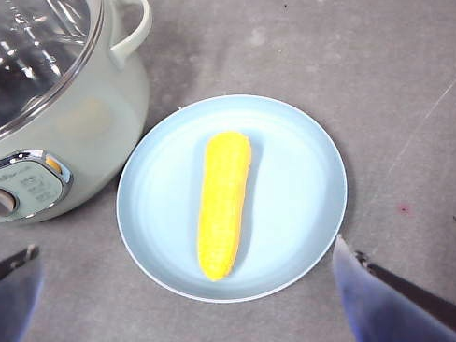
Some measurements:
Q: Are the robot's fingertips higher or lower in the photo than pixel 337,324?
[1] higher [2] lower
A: 1
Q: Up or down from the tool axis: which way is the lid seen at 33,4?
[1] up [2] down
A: 1
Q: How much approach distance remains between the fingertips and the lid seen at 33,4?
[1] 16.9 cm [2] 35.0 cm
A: 2
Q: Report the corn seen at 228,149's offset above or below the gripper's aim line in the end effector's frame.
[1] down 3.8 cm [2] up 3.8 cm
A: 1
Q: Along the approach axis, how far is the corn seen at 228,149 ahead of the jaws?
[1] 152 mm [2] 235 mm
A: 2
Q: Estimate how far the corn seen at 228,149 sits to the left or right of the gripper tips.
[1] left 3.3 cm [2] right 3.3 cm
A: 2
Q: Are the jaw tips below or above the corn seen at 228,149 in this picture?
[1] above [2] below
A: 2
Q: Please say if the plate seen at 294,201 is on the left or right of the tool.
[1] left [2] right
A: 2
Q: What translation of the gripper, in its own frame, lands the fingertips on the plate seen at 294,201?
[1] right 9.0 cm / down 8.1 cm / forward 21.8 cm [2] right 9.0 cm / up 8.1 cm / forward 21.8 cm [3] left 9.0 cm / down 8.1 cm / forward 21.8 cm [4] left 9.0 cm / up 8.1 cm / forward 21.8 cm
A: 1
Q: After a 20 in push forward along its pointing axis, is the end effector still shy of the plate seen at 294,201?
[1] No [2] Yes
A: 1
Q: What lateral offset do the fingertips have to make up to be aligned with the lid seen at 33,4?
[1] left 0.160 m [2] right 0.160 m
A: 1
